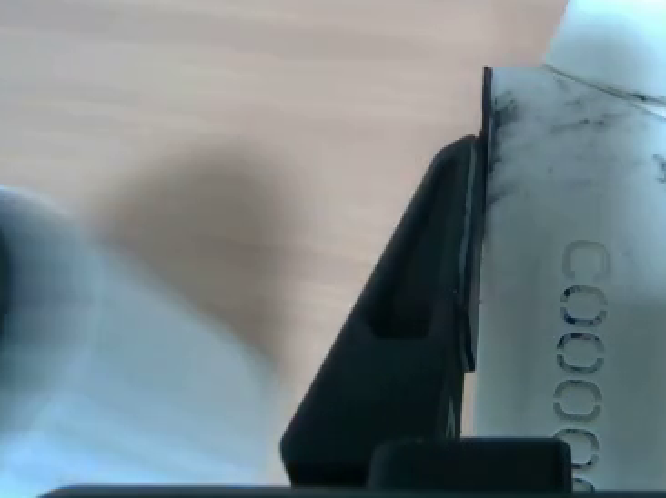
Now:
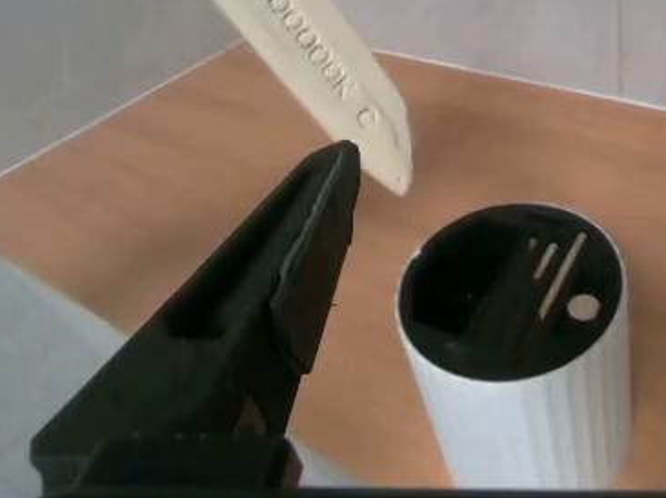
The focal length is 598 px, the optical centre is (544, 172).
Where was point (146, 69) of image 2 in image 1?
out of view
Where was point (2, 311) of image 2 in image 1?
out of view
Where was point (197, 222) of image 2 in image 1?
out of view
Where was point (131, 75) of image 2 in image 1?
out of view
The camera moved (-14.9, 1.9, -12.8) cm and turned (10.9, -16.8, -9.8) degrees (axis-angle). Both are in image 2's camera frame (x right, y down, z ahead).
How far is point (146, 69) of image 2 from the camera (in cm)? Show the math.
In image 1: out of view, so can't triangulate
Estimated depth ≈ 98.4 cm
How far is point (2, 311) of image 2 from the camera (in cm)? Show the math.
In image 1: out of view, so can't triangulate
Estimated depth ≈ 89.4 cm
